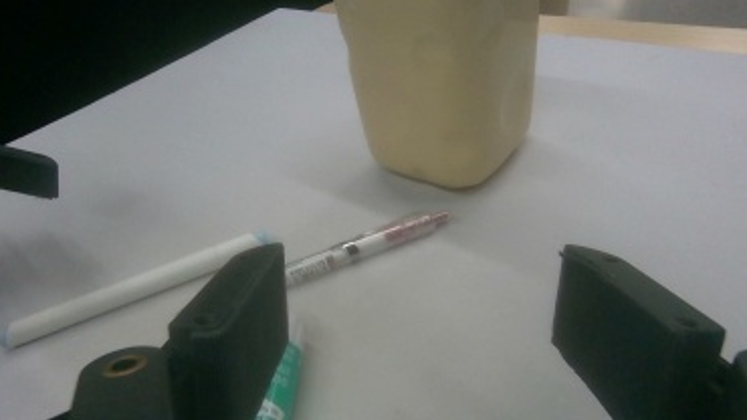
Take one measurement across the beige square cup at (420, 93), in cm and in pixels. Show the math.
True size: about 9.8 cm
Endpoints: (356, 93), (531, 93)
Apparent size = 531 - 356 = 175 px
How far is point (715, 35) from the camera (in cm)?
37.6
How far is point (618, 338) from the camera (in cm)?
7.9
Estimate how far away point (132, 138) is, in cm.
38.3
